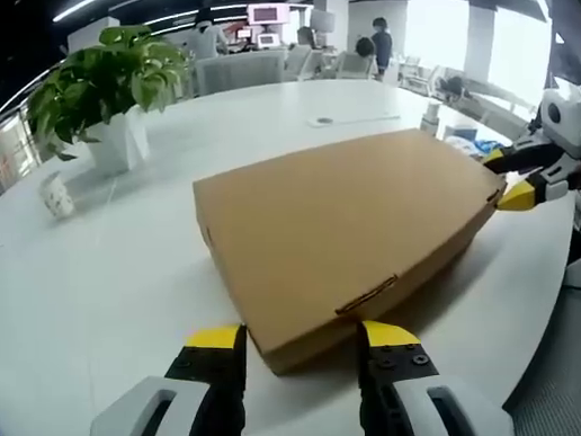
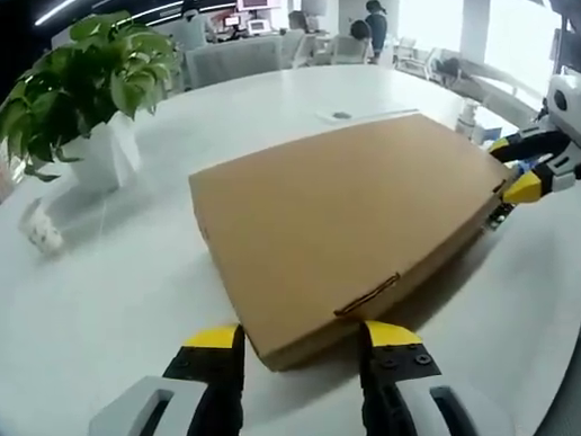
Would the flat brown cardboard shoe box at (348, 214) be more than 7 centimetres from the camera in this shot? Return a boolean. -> true
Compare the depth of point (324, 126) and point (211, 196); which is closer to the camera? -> point (211, 196)
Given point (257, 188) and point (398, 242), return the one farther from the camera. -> point (257, 188)
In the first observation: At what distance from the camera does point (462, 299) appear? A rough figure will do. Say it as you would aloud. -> nineteen centimetres
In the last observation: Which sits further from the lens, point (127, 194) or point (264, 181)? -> point (127, 194)
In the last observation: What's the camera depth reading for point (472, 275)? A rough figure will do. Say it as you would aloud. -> twenty centimetres
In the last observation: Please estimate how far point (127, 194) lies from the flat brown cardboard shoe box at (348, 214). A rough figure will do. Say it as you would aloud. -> thirty-six centimetres
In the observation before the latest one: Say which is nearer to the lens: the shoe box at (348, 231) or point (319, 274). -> point (319, 274)
